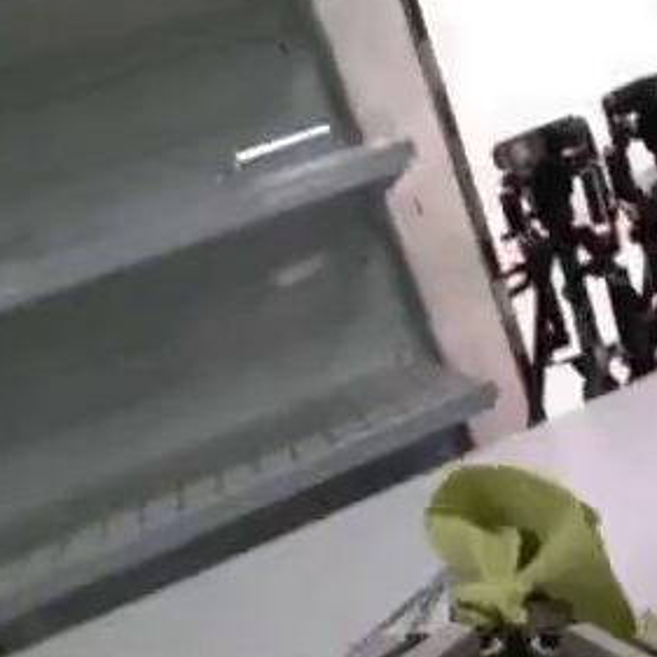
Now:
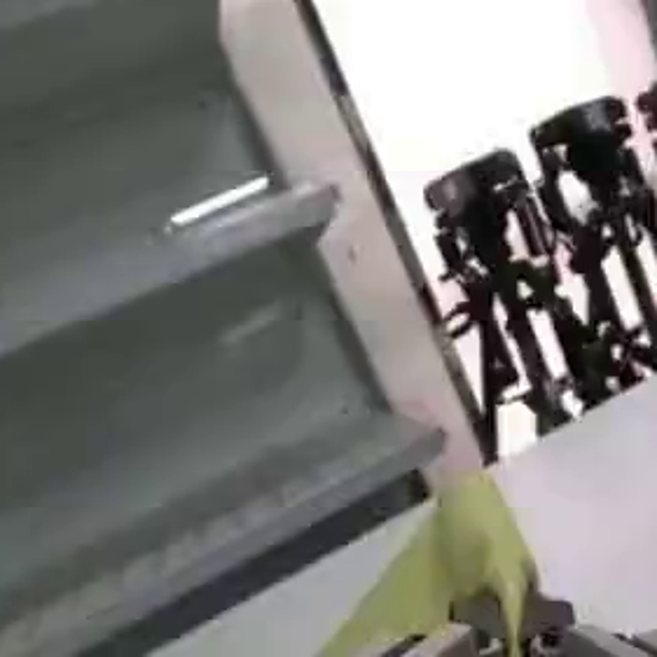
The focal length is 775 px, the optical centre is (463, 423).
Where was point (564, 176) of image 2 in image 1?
[633, 145]
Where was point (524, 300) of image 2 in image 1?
[583, 265]
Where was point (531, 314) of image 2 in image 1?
[588, 280]
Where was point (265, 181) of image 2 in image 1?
[332, 127]
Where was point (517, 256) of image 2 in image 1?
[580, 221]
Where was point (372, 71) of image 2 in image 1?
[451, 25]
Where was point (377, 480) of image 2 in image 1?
[425, 428]
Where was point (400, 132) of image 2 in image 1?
[473, 88]
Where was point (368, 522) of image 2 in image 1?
[411, 469]
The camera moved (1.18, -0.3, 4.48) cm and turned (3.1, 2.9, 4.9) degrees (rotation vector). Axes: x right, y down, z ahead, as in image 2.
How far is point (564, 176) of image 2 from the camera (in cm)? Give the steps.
In image 1: (633, 145)
Lens distortion: small
Without the rotation = (633, 145) rotated by (-3.1, -2.9, -4.9) degrees = (568, 182)
Disparity in y = 182 - 176 = 6 px, too small to triangulate
Depth by eye: about 142.8 cm
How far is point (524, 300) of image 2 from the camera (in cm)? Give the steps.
In image 1: (583, 265)
Lens distortion: small
Without the rotation = (583, 265) rotated by (-3.1, -2.9, -4.9) degrees = (530, 301)
Disparity in x = 530 - 524 = 6 px, too small to triangulate
Depth by eye: about 125.5 cm
